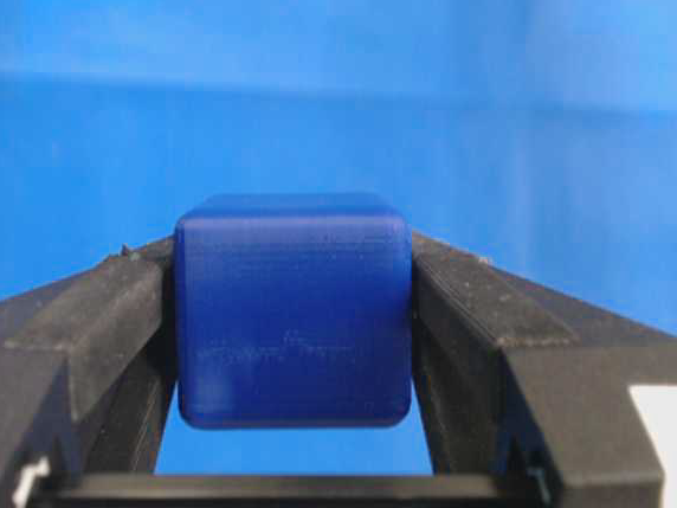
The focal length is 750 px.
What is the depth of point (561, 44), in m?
0.417
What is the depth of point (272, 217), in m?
0.133
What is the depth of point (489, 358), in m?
0.101
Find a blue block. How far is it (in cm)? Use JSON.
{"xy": [294, 283], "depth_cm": 13.3}
